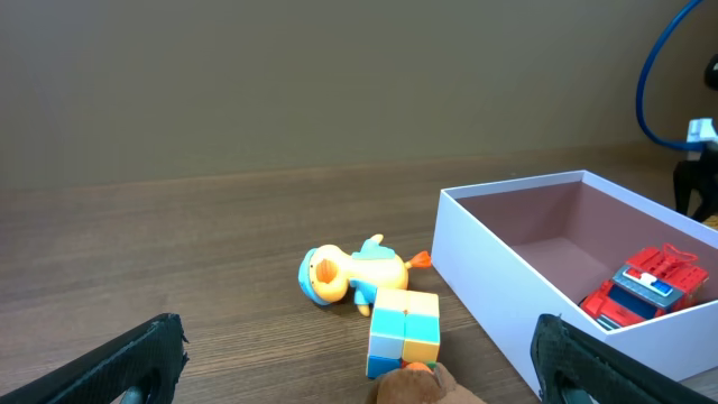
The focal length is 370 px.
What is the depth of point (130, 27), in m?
0.475
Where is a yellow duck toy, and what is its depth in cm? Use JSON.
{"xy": [367, 269], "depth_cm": 32.7}
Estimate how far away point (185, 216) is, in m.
0.483
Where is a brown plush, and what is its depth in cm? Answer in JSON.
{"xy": [407, 386], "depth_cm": 20.7}
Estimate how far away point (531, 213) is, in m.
0.416
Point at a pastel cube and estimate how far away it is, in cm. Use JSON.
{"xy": [387, 319], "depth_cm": 26.6}
